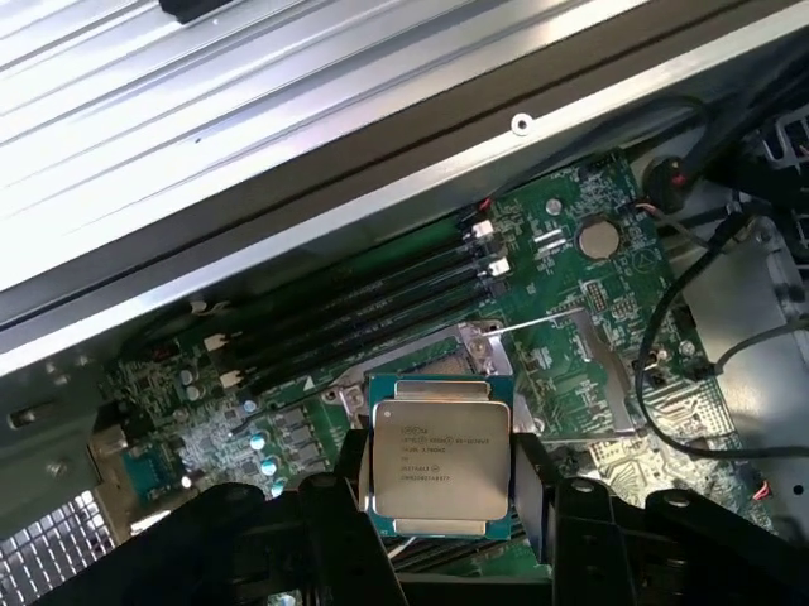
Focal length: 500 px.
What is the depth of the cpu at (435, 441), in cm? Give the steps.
Actual size: about 4.6 cm
Edges: (434, 536), (437, 375)
Size in the image = sqrt((437 - 434)^2 + (536 - 375)^2) = 161 px
Depth = focal length * actual size / size in the image = 500 * 4.6 / 161 = 14.3 cm
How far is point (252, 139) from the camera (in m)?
0.289
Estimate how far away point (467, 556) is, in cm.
26.7
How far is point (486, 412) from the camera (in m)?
0.143
